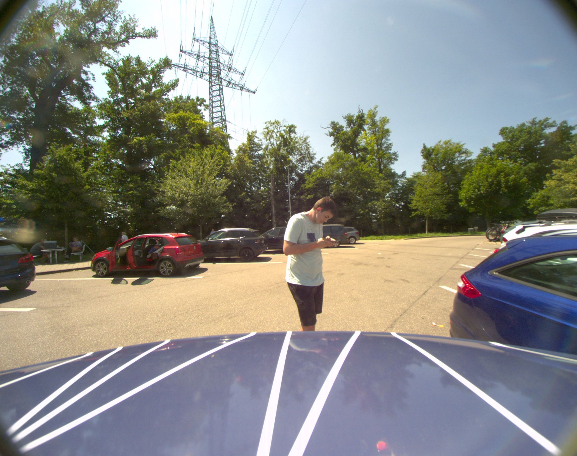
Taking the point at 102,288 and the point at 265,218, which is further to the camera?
the point at 265,218

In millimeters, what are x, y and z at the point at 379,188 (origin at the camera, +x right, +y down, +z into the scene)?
(11058, -5173, 24839)

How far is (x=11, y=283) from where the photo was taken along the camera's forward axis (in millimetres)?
5077

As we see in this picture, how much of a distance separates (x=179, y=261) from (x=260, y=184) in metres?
23.1

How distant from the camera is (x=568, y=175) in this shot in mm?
13827

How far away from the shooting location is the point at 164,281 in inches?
266

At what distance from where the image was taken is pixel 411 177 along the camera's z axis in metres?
42.0

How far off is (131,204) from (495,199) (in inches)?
1627

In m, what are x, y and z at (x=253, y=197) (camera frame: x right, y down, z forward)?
(-4.35, -4.00, 24.63)

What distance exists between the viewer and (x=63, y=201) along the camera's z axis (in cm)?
1124

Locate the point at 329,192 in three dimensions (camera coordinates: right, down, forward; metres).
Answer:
(6.27, -5.90, 31.81)

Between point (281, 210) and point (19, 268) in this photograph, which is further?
point (281, 210)

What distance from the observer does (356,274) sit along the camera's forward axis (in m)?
7.04

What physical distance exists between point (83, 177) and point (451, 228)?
4984cm

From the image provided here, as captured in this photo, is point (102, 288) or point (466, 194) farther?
point (466, 194)

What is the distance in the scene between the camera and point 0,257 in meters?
5.44

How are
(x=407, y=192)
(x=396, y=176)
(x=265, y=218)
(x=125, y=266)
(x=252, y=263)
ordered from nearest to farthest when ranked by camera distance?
(x=125, y=266) → (x=252, y=263) → (x=265, y=218) → (x=407, y=192) → (x=396, y=176)

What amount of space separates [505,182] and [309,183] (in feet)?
73.7

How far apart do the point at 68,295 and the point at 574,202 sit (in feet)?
88.7

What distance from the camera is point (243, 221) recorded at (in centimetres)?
2304

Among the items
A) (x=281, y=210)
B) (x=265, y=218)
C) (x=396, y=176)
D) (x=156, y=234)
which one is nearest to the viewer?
(x=156, y=234)

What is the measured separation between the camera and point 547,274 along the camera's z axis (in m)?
1.35

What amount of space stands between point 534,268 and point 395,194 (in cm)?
4057
